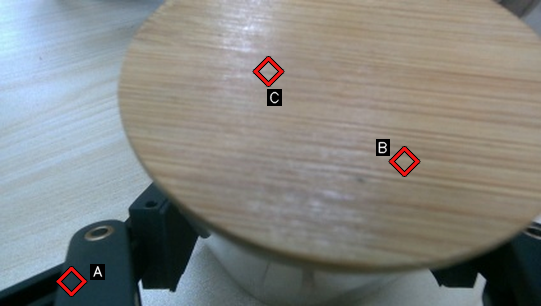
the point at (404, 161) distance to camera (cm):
5.6
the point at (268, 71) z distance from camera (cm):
6.7
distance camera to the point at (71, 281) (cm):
5.7
